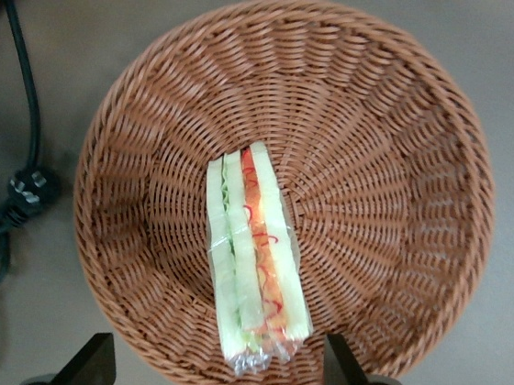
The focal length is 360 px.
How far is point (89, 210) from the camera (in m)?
0.25
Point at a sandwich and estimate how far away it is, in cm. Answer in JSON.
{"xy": [253, 260], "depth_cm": 21.0}
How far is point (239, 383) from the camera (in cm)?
27.3
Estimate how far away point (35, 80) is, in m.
0.30
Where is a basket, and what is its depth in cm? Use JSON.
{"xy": [393, 138], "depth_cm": 27.8}
